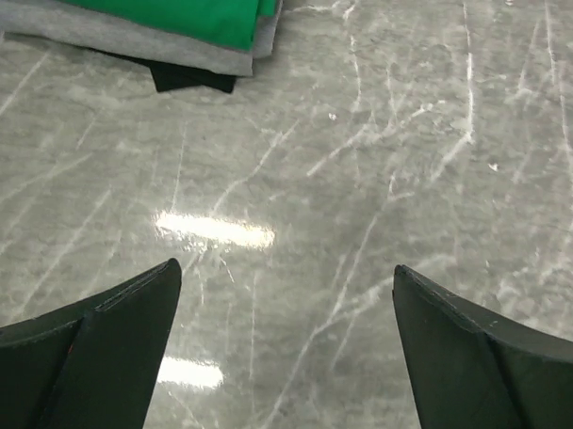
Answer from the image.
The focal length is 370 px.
Query: In a straight line, how far is the green t-shirt near (x=221, y=23) from the fingertips?
Result: I estimate 25 cm.
